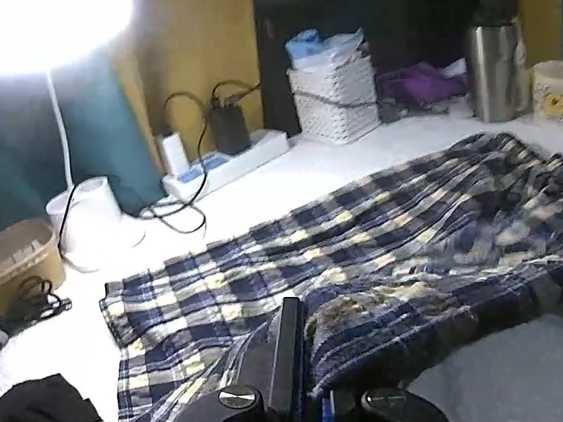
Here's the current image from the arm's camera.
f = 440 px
If the photo were rotated 360 degrees, which side would the lamp end up on, right or left?
[1] right
[2] left
[2]

Which way should the camera turn, left or right, for the lamp to still be visible after whatever is at the centre of the current view has left the frame?
[1] left
[2] right
[1]

